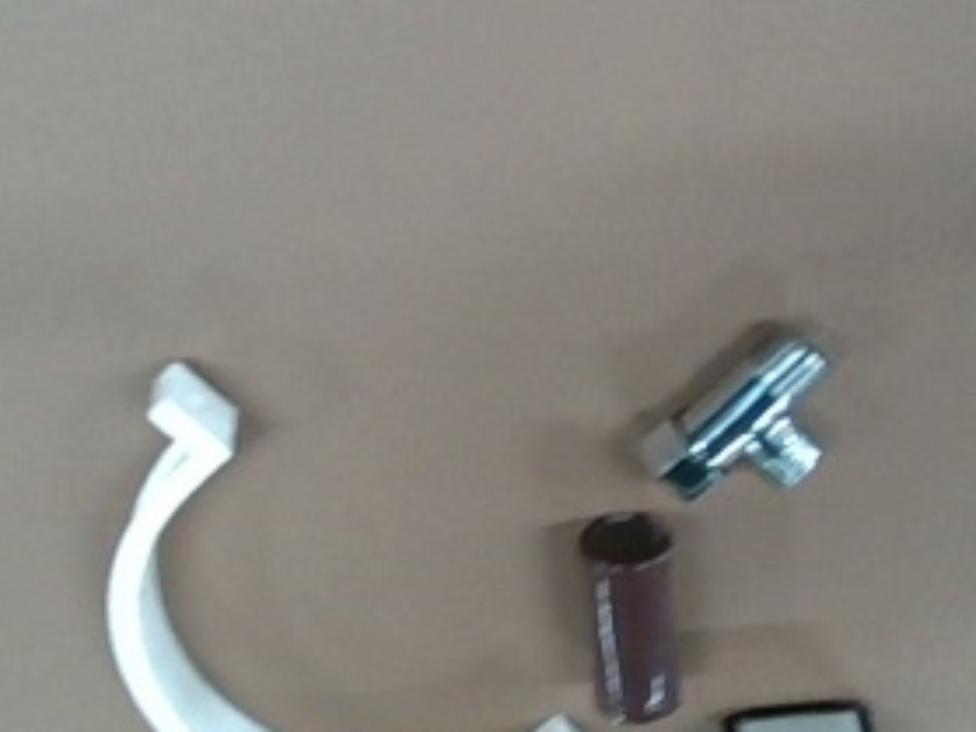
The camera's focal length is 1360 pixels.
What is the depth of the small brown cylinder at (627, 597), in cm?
42.9
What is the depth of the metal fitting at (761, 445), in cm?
42.1
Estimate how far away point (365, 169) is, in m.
0.380
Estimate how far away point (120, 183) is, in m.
0.378
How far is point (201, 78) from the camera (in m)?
0.368
